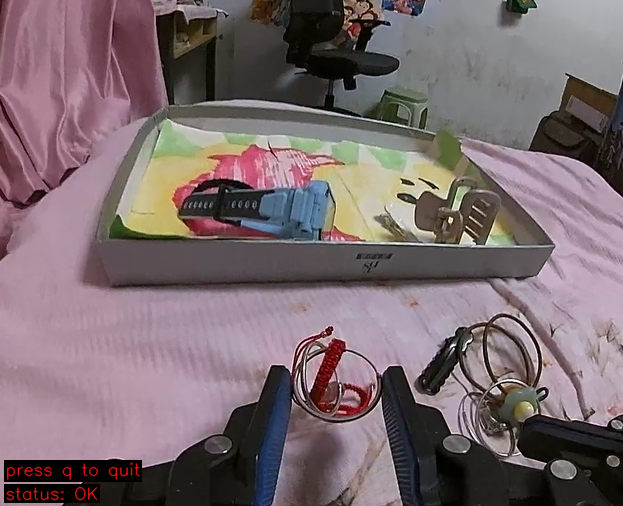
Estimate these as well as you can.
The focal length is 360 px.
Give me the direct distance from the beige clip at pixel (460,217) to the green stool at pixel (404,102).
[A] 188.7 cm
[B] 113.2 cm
[A] 188.7 cm
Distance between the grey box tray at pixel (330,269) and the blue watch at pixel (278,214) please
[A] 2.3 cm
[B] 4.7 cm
[B] 4.7 cm
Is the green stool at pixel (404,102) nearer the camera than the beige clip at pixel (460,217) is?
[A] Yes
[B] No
[B] No
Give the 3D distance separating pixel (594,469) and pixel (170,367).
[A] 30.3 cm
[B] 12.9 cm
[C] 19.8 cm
[C] 19.8 cm
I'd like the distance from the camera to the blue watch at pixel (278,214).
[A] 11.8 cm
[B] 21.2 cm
[B] 21.2 cm
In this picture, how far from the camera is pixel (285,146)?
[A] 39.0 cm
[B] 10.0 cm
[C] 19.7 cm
[A] 39.0 cm
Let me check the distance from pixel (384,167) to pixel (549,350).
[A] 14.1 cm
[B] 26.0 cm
[B] 26.0 cm
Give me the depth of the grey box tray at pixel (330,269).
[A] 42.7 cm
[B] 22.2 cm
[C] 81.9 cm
[B] 22.2 cm
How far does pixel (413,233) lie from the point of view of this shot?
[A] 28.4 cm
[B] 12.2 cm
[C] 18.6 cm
[A] 28.4 cm
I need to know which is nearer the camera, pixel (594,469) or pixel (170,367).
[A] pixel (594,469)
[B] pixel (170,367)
[A] pixel (594,469)
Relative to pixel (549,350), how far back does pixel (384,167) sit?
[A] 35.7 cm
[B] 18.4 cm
[B] 18.4 cm
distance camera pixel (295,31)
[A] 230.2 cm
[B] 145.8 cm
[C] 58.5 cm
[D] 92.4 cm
[B] 145.8 cm
